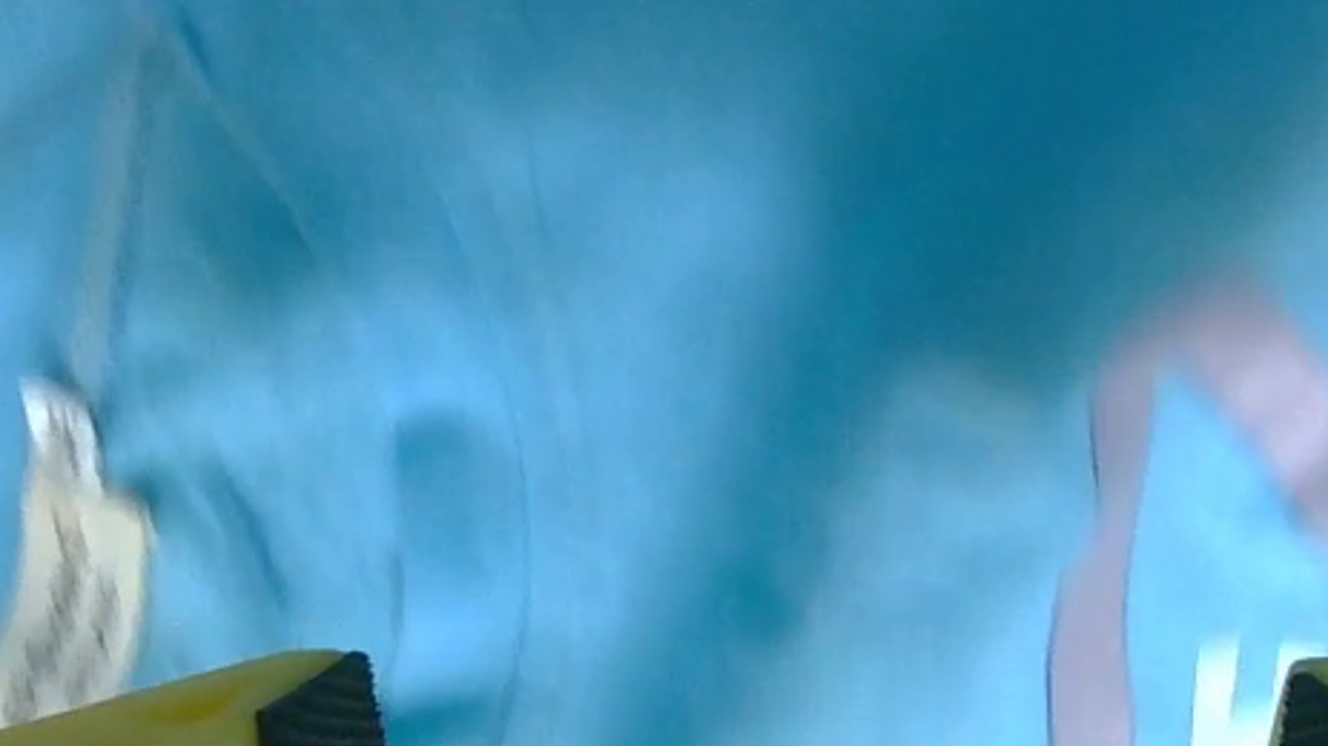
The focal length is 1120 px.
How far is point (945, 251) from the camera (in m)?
0.145
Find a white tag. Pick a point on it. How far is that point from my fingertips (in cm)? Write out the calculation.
Where the fingertips would meet: pixel (818, 713), depth ≈ 9.3 cm
White tag: pixel (67, 578), depth ≈ 13.7 cm
Ahead = object depth − fingertip depth = 13.7 − 9.3 = 4.4 cm
Right of the fingertips ≈ -9.2 cm
Down from the fingertips ≈ 0.0 cm
Straight-line distance = √(ahead² + right² + down²) = √(4.4² + (-9.2)² + 0.0²) = 10.2 cm
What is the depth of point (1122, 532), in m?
0.155
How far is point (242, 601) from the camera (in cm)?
14.0
